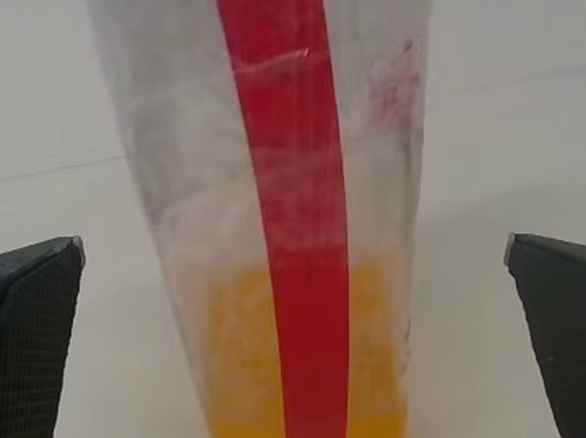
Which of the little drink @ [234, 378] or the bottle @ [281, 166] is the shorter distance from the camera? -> The bottle
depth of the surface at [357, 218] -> 10.3 cm
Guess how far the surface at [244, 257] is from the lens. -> 10.7 cm
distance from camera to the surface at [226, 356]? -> 12.2 cm
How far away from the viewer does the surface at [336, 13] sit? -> 8.1 cm
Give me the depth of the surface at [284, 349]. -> 11.9 cm
